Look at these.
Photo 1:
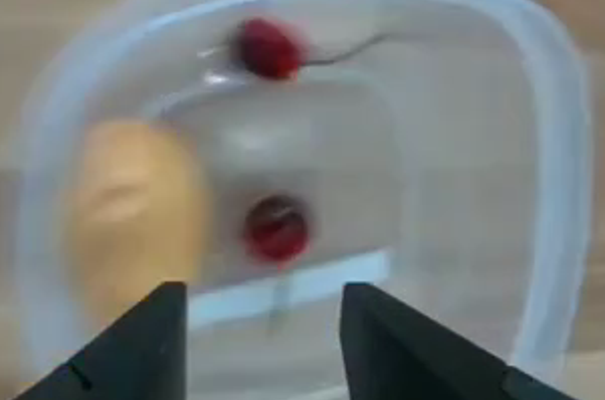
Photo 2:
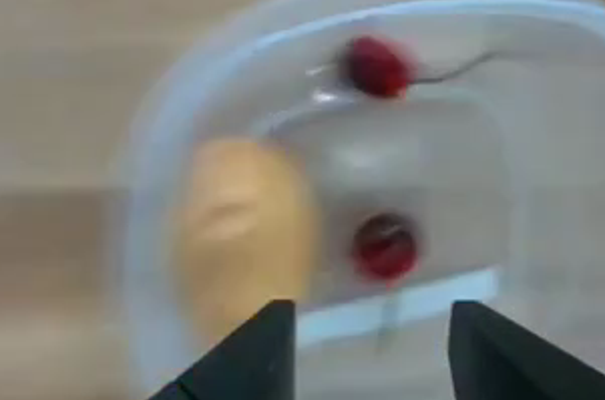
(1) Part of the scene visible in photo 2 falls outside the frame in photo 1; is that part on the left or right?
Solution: Left.
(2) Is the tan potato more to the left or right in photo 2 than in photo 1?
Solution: Right.
